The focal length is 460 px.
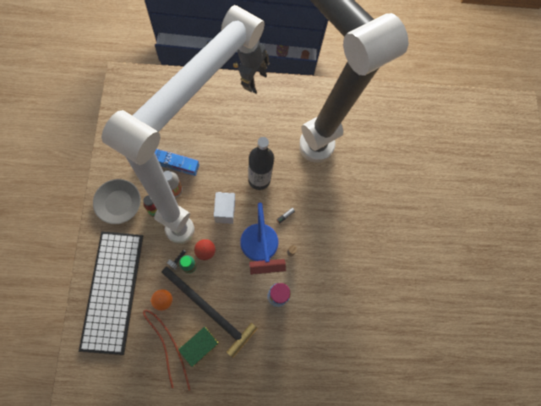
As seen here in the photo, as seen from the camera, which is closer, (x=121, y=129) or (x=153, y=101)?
(x=121, y=129)

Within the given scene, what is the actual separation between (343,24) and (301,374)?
0.965 metres

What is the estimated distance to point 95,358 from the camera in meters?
1.349

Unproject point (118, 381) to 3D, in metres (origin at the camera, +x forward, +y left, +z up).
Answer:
(1.335, 0.437, -0.514)

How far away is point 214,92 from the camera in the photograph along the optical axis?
1.617 metres

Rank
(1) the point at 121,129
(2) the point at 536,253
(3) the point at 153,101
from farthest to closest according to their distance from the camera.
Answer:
1. (2) the point at 536,253
2. (3) the point at 153,101
3. (1) the point at 121,129

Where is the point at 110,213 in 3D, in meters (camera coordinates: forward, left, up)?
(1.469, 0.507, -0.033)

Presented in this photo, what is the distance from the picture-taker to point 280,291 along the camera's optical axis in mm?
1311

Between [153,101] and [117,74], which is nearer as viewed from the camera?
[153,101]

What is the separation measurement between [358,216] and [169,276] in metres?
0.630

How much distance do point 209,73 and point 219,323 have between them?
760 mm

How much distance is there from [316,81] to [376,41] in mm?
744

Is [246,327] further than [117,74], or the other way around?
[117,74]

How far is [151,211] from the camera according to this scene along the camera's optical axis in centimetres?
141.2

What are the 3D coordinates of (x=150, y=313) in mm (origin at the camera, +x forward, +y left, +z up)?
(1390, 361, -330)

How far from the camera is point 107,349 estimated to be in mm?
1345

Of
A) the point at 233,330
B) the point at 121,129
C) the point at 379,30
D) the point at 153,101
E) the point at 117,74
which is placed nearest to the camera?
the point at 121,129

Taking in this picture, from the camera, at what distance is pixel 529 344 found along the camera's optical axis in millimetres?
1432

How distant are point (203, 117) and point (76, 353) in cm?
83.8

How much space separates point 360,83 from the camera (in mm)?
1063

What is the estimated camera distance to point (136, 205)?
1469 millimetres

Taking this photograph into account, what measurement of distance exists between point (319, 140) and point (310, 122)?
66 mm

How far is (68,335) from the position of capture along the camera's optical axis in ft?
4.472
